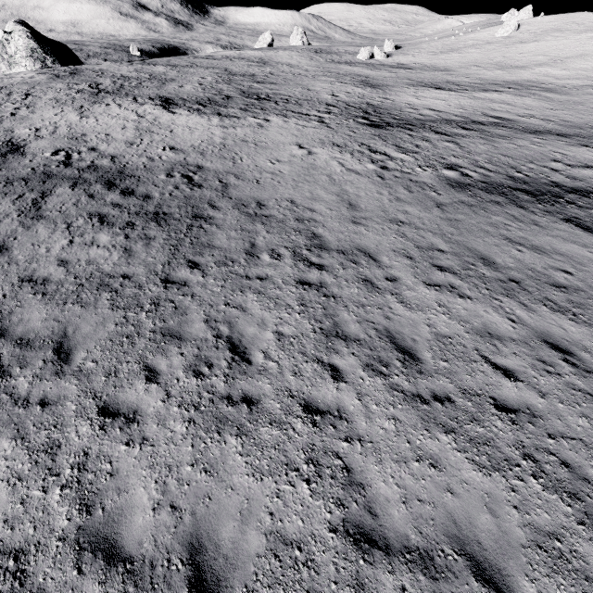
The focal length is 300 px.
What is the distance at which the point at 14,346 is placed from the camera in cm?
701

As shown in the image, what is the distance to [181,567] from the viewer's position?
430 cm

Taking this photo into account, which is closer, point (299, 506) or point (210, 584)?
point (210, 584)

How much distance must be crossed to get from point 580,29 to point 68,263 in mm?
91891

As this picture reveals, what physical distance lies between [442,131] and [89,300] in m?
27.7

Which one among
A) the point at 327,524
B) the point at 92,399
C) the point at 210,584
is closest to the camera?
the point at 210,584

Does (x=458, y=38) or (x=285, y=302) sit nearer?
(x=285, y=302)

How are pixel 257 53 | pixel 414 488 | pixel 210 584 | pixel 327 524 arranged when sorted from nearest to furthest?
1. pixel 210 584
2. pixel 327 524
3. pixel 414 488
4. pixel 257 53

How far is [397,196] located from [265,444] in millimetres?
12756

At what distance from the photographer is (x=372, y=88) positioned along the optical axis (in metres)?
39.2

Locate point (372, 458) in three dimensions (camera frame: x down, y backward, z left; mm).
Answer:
(3003, -5508, -1403)

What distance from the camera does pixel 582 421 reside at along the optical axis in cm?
621

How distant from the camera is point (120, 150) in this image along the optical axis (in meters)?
17.6

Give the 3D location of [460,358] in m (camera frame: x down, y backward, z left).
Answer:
(1.52, -7.30, -4.05)

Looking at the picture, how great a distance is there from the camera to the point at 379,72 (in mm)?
51281

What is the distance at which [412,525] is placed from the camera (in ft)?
15.7

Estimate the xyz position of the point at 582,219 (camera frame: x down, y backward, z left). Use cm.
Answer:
(-348, -1332, -1284)

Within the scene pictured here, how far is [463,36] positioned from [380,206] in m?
87.8

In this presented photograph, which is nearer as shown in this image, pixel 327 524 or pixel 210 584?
pixel 210 584

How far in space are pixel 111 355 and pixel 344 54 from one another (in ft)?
286

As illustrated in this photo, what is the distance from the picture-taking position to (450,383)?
6762mm

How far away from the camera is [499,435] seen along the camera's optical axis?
233 inches

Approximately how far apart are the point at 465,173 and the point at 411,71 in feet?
162
